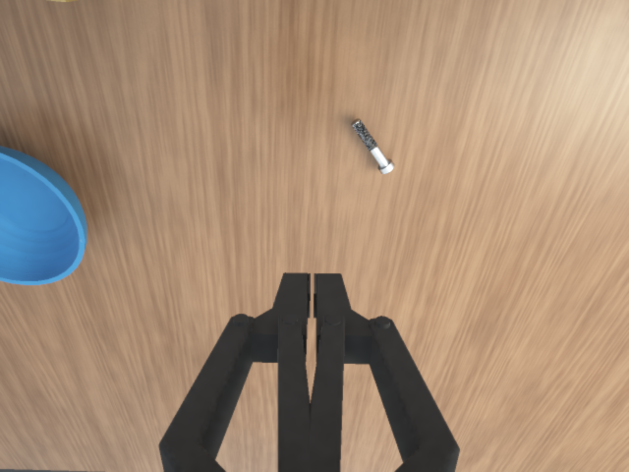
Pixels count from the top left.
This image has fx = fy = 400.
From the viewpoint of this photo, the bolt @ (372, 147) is 8.7in away.
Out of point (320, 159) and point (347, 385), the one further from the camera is point (347, 385).
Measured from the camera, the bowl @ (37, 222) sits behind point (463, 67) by 1.9in.
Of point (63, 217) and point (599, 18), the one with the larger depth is point (63, 217).
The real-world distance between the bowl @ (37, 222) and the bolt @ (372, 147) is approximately 8.4in.
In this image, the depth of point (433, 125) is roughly 8.7in.
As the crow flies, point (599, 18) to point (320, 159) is 6.0in.
